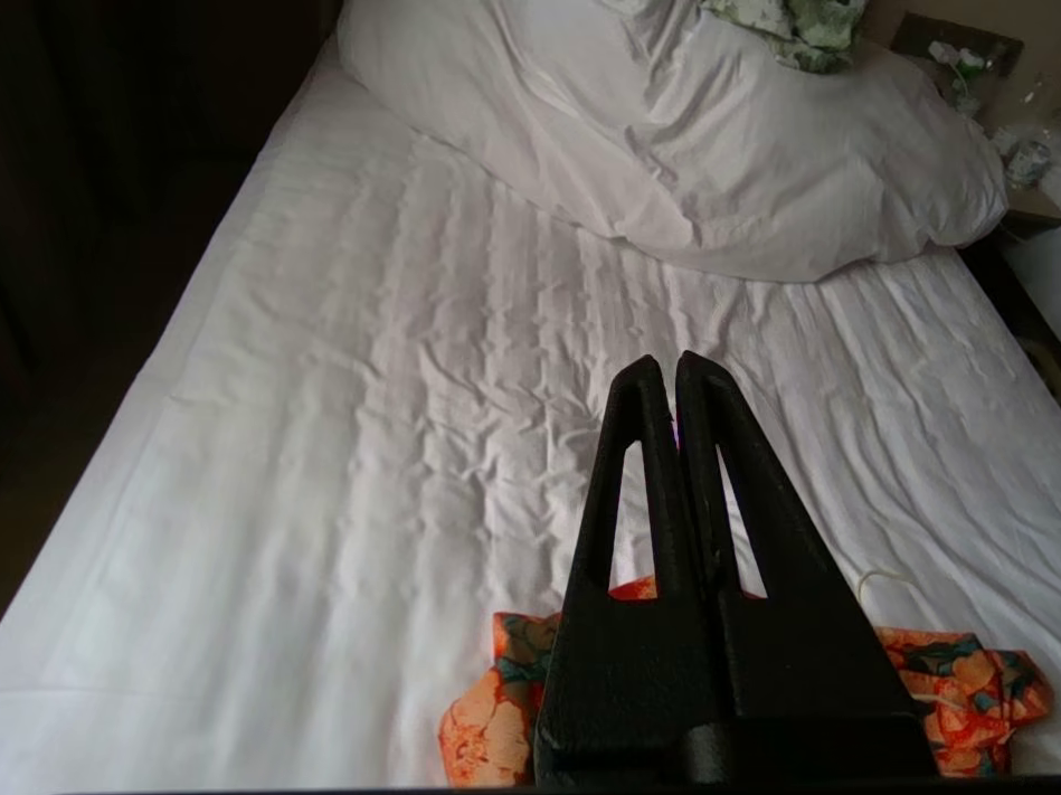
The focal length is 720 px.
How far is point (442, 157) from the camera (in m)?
1.096
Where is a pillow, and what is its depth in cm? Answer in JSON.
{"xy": [770, 171], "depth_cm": 99.5}
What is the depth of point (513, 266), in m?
0.966
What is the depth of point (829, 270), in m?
1.092
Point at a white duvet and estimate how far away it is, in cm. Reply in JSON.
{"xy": [329, 495], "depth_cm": 66.2}
